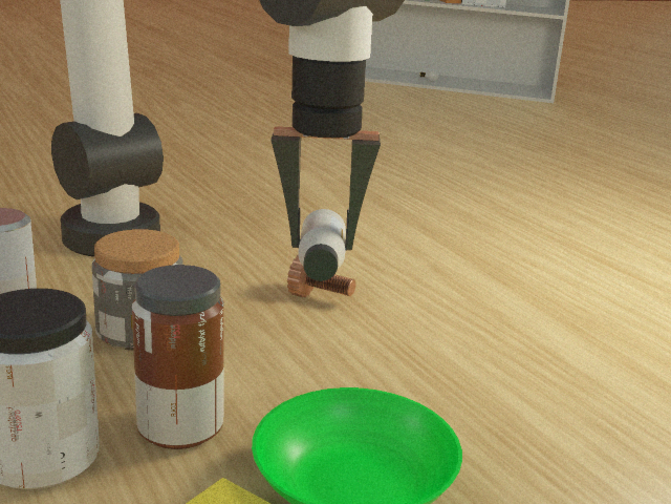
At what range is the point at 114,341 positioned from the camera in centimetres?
80.1

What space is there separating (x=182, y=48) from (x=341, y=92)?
179.1 cm

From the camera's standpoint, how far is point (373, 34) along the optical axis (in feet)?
7.247

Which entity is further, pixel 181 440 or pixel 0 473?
pixel 181 440

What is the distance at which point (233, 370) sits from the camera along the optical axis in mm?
783

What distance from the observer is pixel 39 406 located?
1.921ft

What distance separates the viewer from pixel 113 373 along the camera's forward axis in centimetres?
76.8

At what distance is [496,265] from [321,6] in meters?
0.510

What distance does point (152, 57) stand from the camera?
2218mm

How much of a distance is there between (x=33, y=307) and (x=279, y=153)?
0.237 metres

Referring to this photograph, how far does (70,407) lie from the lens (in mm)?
601

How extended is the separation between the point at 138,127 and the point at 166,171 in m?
0.326

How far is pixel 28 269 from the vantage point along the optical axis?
75.4cm

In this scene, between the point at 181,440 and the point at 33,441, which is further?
the point at 181,440

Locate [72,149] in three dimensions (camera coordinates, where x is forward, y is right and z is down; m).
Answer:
(0.970, -0.300, -0.117)

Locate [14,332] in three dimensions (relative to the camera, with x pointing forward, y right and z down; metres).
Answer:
(0.570, -0.215, 0.054)

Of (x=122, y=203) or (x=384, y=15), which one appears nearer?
(x=384, y=15)
